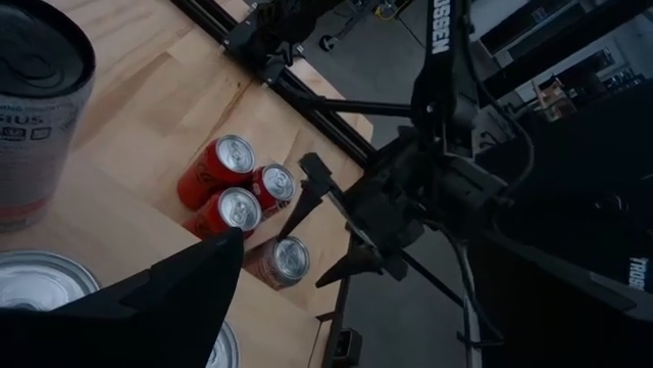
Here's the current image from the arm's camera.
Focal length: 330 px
<question>According to the camera on the gripper, do we move up or down to point at the silver-topped can @ [278, 261]?</question>
<answer>Down.</answer>
<question>how far is the silver can @ [46, 280] off the gripper line vertically in the hand cam
Measure in cm.</question>
<answer>Down: 2.6 cm.</answer>
<question>What's the remaining forward stroke to the orange can @ [220, 170]? Measure in cm.</question>
<answer>Approx. 28.9 cm.</answer>
<question>To get my fingers lined up with the silver can @ [46, 280], which way and how far do I move sideways? Measure in cm.</question>
<answer>Left: 12.5 cm.</answer>
<question>How far apart sideways are the gripper tips and the silver-topped can @ [278, 261], and in what direction? Measure in cm.</question>
<answer>Left: 7.1 cm.</answer>
<question>In which direction and by how much should the end effector translate sideways to align with the orange can @ [220, 170]? Measure in cm.</question>
<answer>Left: 14.3 cm.</answer>
<question>With 10 cm more along my pointing direction, would I still be short of the silver-topped can @ [278, 261]? Answer yes or no.</question>
<answer>Yes.</answer>
<question>What's the remaining forward stroke to the silver can @ [46, 280]? Measure in cm.</question>
<answer>Approx. 1.5 cm.</answer>
